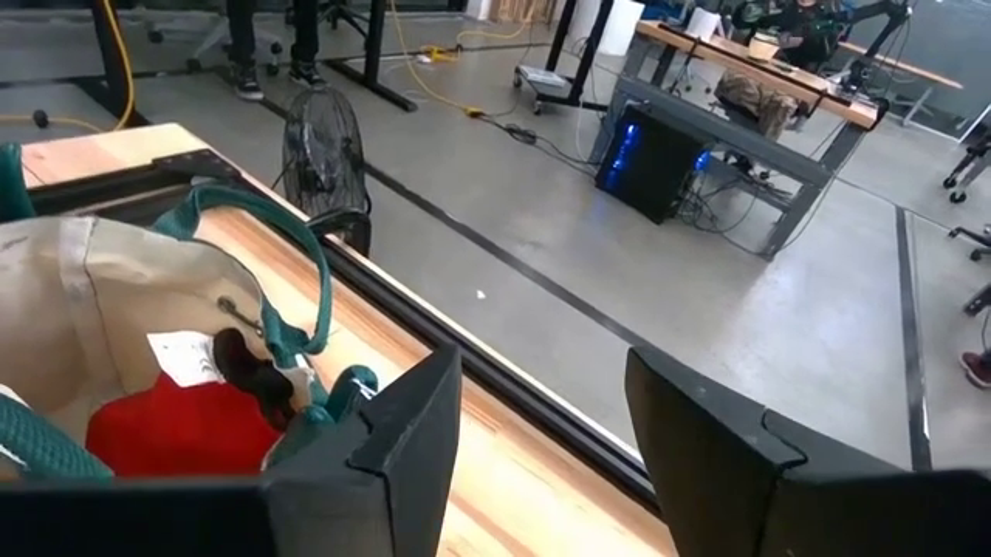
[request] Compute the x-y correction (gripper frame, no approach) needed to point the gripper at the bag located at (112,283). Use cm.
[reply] left: 22.6 centimeters, then down: 4.3 centimeters
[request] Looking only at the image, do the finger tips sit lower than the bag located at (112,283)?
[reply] yes
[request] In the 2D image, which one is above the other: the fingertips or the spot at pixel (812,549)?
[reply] the fingertips
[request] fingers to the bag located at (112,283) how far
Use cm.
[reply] 27.9 centimeters
